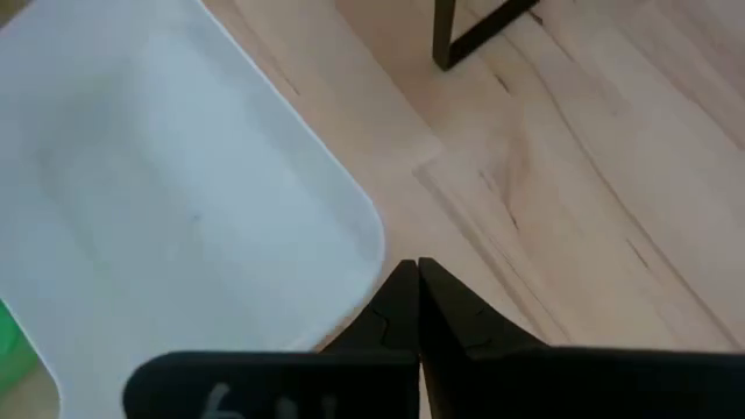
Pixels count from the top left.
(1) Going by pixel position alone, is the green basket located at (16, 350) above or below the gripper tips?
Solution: below
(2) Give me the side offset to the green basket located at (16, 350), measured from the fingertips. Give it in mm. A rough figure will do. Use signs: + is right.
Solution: -203
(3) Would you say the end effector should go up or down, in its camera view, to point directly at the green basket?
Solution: down
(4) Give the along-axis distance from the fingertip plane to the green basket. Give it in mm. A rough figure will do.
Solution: 66
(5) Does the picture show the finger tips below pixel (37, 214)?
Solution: yes
